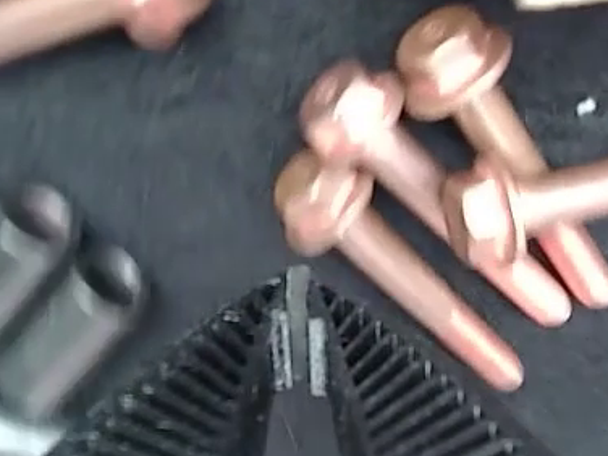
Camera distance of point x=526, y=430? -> That's 9.1 centimetres.
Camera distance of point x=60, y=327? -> That's 15.5 centimetres.
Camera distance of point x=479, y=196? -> That's 13.0 centimetres.
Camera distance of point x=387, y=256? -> That's 14.0 centimetres.
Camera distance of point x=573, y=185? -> That's 13.0 centimetres.
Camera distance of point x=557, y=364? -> That's 15.8 centimetres.
